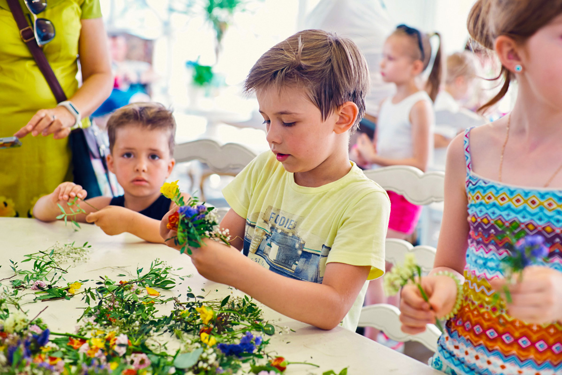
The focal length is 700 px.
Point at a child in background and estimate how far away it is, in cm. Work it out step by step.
Position in the image: (403, 128)
Edge pixels: (373, 339), (414, 29)
Size in pixels = sqrt((414 - 373)^2 + (339 - 29)^2) = 313 px
True size: about 99.0 cm
Depth = focal length * true size / size in pixels = 700 * 99.0 / 313 = 221.4 cm
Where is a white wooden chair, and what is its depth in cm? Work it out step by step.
Position in the image: (399, 248)
Edge pixels: (397, 340), (411, 167)
Size in pixels = sqrt((411 - 397)^2 + (340 - 167)^2) = 174 px
True size: about 34.2 cm
Depth = focal length * true size / size in pixels = 700 * 34.2 / 174 = 137.6 cm
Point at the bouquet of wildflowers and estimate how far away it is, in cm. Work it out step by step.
Position in the image: (404, 278)
Edge pixels: (394, 265), (442, 331)
Size in pixels = sqrt((442 - 394)^2 + (331 - 265)^2) = 82 px
True size: about 9.4 cm
Depth = focal length * true size / size in pixels = 700 * 9.4 / 82 = 80.2 cm
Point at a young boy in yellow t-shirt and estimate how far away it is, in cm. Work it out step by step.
Position in the image: (304, 189)
Edge pixels: (295, 317), (315, 32)
Size in pixels = sqrt((315 - 295)^2 + (317 - 32)^2) = 286 px
True size: about 45.1 cm
Depth = focal length * true size / size in pixels = 700 * 45.1 / 286 = 110.4 cm
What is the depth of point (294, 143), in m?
1.085
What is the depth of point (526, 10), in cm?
86.6
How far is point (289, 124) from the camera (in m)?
1.085
